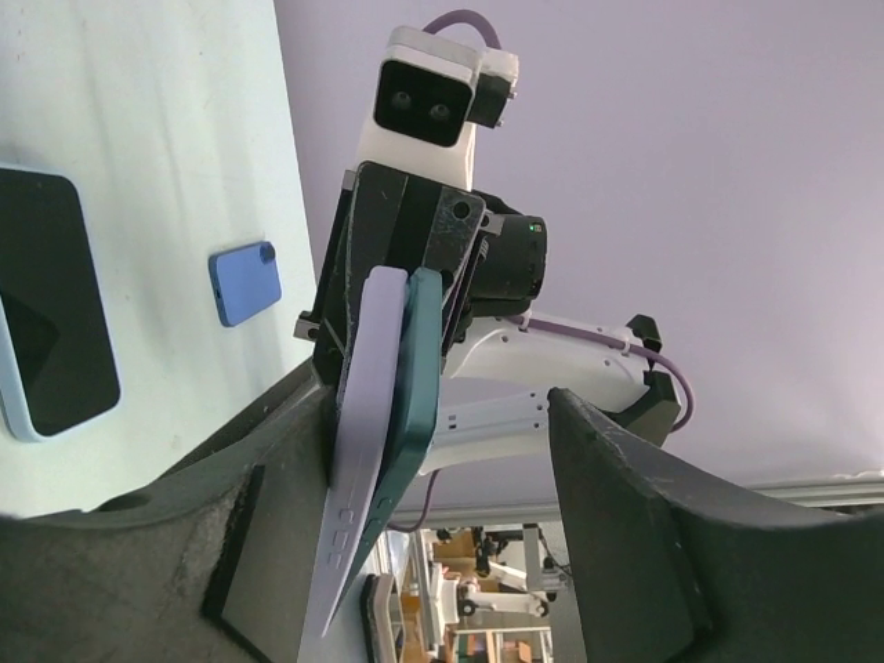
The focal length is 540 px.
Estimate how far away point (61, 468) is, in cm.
31.3
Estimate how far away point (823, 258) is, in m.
0.811
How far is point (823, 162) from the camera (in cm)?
77.9
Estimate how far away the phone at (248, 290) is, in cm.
57.1
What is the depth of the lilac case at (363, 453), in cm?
13.5
